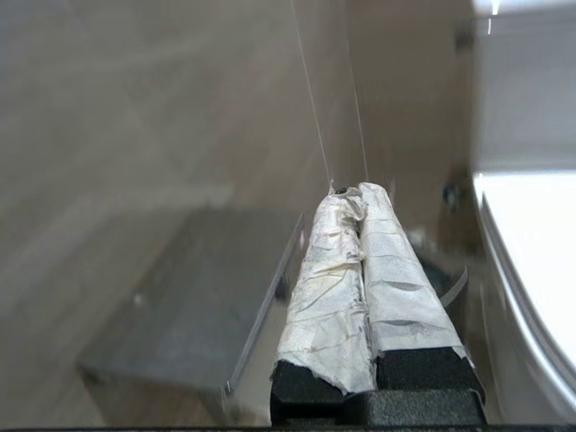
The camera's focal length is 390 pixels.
What's the distance from my viewpoint to the spot at (458, 85)? Give it in m. Answer in JSON. -> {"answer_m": 0.925}
Need the camera-distance difference: the spot at (319, 74) minus the spot at (244, 401). Give it in m. Answer in JSON. -> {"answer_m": 0.415}
I'd like the distance from the camera to the spot at (272, 257). Give it in m. Answer in JSON. -> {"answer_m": 0.298}
Which is closer to the camera if you compare the spot at (245, 264) and the spot at (357, 156)? Answer in JSON. -> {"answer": "spot at (245, 264)"}
